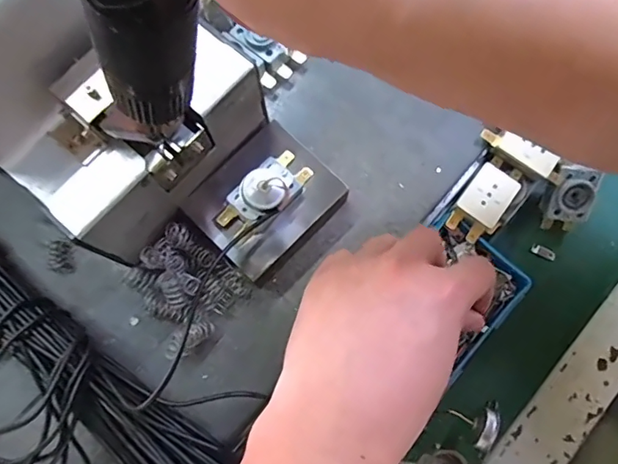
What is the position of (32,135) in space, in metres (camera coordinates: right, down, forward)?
(-0.139, -0.048, 0.243)

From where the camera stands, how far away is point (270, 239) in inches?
11.31

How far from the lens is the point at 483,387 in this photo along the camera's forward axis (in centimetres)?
31.9

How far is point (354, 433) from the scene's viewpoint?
0.184m

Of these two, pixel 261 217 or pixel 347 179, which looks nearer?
pixel 261 217

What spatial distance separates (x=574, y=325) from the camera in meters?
0.327

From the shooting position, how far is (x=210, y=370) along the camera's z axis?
29.2 cm

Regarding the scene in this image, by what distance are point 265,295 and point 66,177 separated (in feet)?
0.429

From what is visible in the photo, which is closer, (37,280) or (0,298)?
(0,298)

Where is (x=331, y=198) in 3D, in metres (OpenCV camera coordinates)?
(0.014, -0.020, 0.292)

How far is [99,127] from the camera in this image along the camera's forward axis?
22.2 centimetres

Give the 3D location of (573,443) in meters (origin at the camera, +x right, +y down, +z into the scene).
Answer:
(0.169, 0.135, 0.309)

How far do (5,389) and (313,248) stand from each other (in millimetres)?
214

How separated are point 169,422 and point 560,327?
0.258m

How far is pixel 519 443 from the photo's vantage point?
0.310 metres

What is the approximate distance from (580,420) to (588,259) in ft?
0.353

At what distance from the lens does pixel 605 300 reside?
1.084 feet

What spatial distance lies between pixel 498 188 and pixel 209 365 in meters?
0.213

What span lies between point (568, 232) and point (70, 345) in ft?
1.079

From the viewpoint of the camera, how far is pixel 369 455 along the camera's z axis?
0.181 m

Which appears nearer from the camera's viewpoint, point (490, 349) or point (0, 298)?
point (0, 298)
